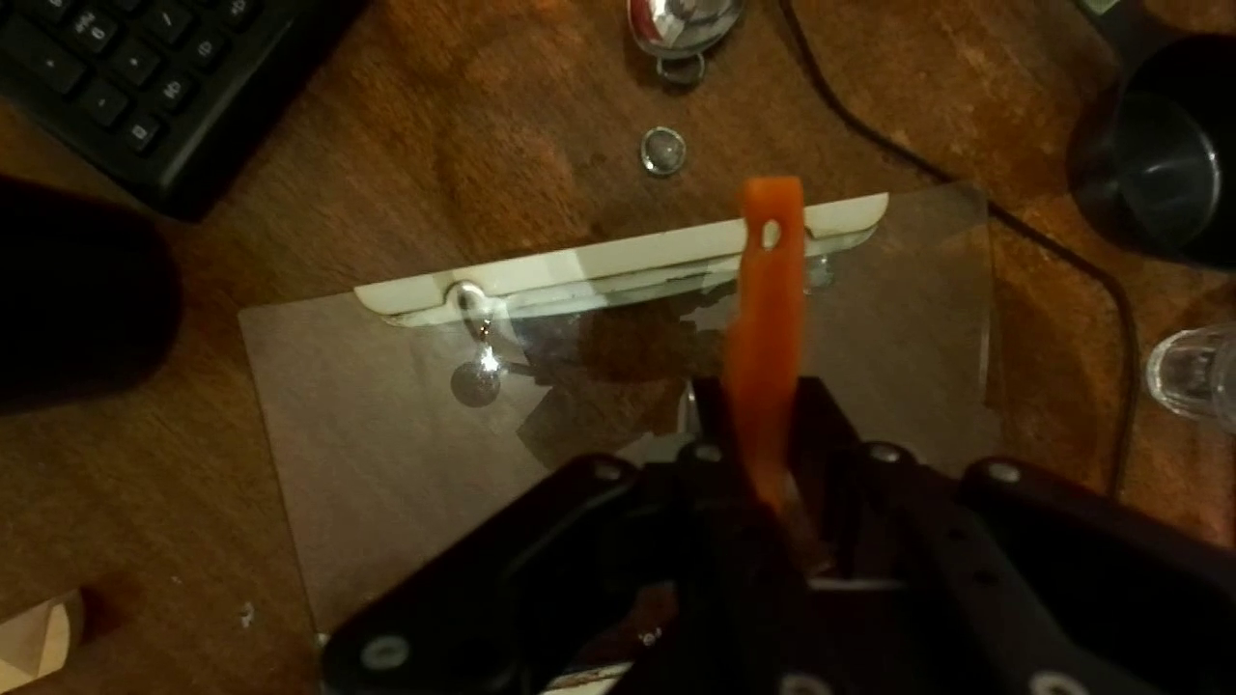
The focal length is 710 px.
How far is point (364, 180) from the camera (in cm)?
28.5
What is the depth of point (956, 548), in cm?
9.4
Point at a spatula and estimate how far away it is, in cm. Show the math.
Position in the image: (772, 289)
Edges: (725, 342), (802, 348)
Span in the image = sqrt((802 - 725)^2 + (348 - 342)^2) = 77 px
Physical span: about 1.6 cm
Distance from the camera = focal length * physical span / span in the image = 710 * 1.6 / 77 = 14.8 cm
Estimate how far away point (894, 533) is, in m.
0.102
